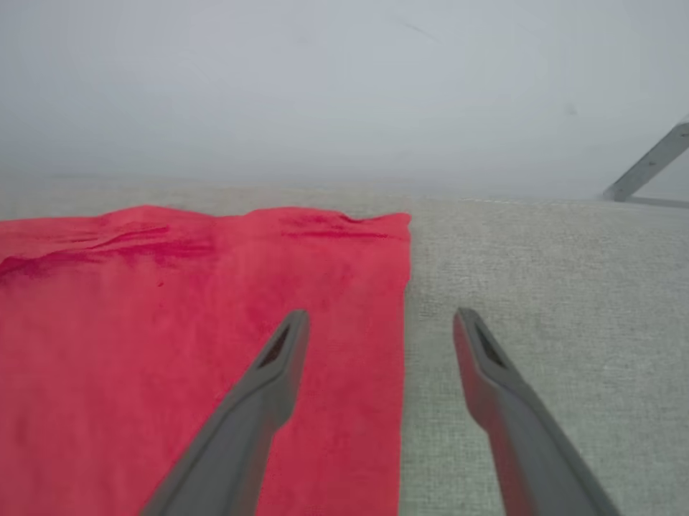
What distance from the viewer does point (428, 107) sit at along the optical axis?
267 mm

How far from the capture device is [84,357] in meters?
0.208

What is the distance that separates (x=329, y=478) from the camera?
17.7 cm

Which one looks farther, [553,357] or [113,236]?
[113,236]

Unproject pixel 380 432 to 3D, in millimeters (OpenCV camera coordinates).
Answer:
(19, 91, 184)

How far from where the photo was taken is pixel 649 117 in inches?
10.22

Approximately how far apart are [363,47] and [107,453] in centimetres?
27.5

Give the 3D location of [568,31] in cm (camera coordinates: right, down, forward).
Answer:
(13.9, -14.1, 20.5)

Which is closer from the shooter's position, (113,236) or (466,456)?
(466,456)

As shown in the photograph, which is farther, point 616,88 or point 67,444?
point 616,88

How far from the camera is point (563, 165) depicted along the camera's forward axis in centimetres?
31.7

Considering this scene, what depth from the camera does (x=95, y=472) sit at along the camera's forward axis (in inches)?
7.19

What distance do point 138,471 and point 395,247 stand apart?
0.602 ft

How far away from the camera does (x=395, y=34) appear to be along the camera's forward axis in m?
0.217

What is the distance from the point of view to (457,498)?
16.7cm

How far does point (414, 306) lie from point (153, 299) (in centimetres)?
15.8

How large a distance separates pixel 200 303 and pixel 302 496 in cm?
12.0

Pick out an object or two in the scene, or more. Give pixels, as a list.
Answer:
- pale wall [345, 86]
